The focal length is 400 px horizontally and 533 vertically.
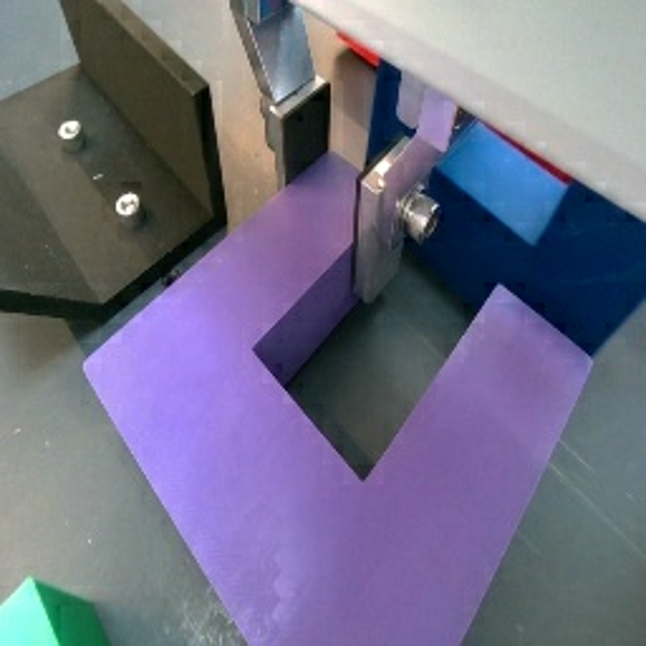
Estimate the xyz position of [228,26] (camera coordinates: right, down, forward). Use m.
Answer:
(-0.055, -0.140, 0.246)

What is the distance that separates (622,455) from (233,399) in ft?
0.43

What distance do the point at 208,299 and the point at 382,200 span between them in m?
0.06

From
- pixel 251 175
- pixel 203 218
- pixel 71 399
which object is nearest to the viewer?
pixel 71 399

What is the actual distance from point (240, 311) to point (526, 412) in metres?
0.09

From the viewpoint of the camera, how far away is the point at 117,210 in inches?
6.14

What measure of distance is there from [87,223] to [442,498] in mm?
154

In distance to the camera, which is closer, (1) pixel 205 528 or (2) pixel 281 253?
(1) pixel 205 528

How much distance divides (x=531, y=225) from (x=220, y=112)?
0.16 m

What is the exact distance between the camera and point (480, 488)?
0.10 metres

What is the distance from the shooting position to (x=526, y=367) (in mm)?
115

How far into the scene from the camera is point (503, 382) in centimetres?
11.3

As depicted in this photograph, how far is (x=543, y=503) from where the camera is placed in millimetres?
126

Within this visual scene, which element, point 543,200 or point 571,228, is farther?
point 543,200

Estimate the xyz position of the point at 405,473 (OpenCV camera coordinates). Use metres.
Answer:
(0.023, 0.029, 0.100)

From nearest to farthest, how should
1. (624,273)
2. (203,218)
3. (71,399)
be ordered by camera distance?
1. (624,273)
2. (71,399)
3. (203,218)

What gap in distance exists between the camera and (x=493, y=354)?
117 mm

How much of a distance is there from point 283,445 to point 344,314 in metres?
0.06

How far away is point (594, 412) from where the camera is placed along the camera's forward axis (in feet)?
0.46

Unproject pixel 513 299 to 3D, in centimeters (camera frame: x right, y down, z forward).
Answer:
(6.4, -0.6, 12.7)

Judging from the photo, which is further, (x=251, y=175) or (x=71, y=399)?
(x=251, y=175)

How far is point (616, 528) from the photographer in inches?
4.86

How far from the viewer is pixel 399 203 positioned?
12.1 centimetres
